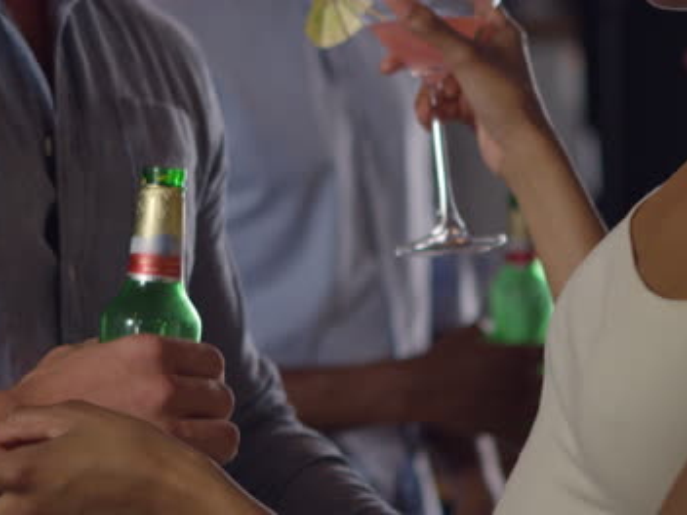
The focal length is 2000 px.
need width of the glass stem
I need it in m. Return JSON. Answer: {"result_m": 0.01}
longest dimension the glass stem
I need it in m. Return JSON. Answer: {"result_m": 0.10}
Which is farther from the spot the photo was taken from, the green beer bottle at x=155, y=266 or the glass stem? Return JSON. Answer: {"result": "glass stem"}
